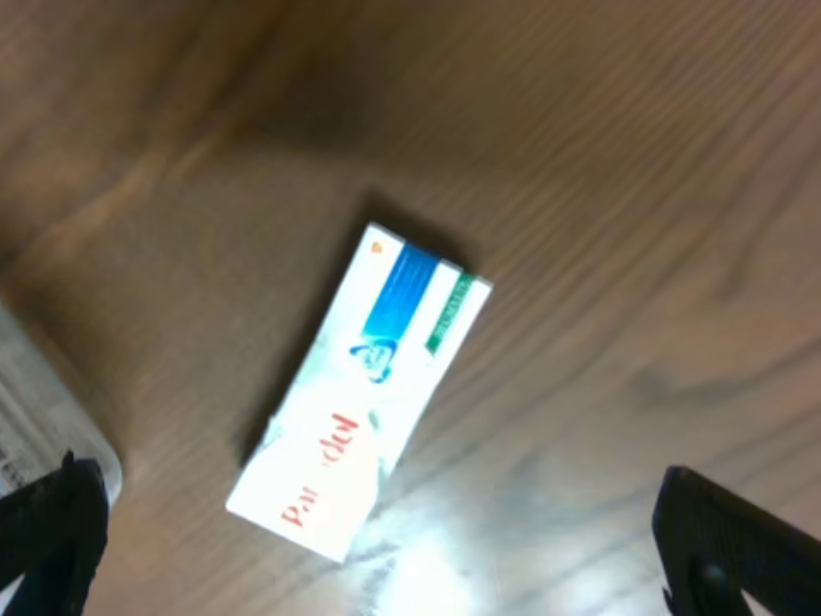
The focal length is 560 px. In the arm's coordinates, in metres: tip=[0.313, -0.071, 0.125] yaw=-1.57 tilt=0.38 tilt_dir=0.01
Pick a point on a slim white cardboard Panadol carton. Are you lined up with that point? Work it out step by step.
Slim white cardboard Panadol carton: pixel (409, 300)
Where the gripper would land: (382, 385)
Offset right in the picture ≈ 0.010 m
Offset up in the picture ≈ 0.031 m
Picture right, in the arm's axes = (cos(yaw), sin(yaw)) = (cos(-1.57), sin(-1.57)) = (0.001, -1.000)
Picture up, in the arm's axes = (-sin(yaw), cos(yaw)) = (1.000, 0.001)
Move = offset right × picture right + offset up × picture up = 0.010 × (0.001, -1.000) + 0.031 × (1.000, 0.001) = (0.031, -0.010) m
New position = tip + move = (0.313, -0.071) + (0.031, -0.010) = (0.344, -0.081) m
Distance to move = √(0.031² + (-0.010)²) = 0.033 m
Lined up (within 0.02 m)? 0.033 ≥ 0.02, so no
